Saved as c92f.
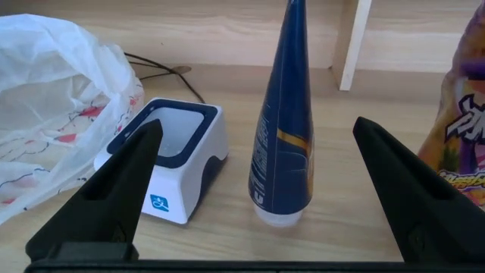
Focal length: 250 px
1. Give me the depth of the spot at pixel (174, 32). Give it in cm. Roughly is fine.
54 centimeters
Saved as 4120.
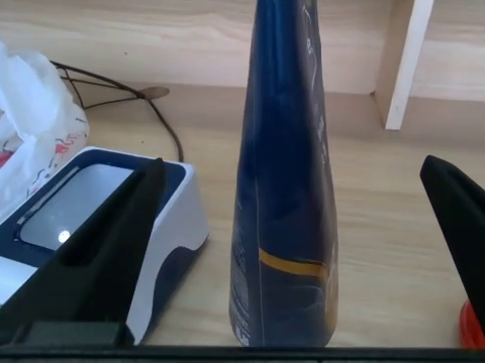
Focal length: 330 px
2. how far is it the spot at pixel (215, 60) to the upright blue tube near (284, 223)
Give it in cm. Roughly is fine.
44 centimeters
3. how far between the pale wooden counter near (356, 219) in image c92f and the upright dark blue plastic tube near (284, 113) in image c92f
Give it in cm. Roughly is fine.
16 centimeters
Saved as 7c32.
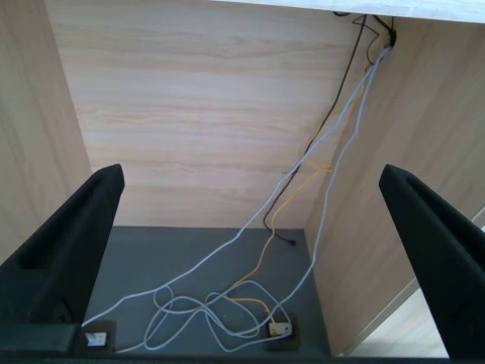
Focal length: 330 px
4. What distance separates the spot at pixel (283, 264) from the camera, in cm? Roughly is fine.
116 centimeters
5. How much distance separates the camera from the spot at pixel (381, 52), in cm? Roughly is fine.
78 centimeters
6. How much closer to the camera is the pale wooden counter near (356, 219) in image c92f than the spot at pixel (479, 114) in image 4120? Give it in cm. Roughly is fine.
16 centimeters
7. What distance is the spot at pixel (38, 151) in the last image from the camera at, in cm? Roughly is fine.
67 centimeters
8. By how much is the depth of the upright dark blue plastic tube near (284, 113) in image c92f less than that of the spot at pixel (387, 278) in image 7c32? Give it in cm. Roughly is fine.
61 centimeters
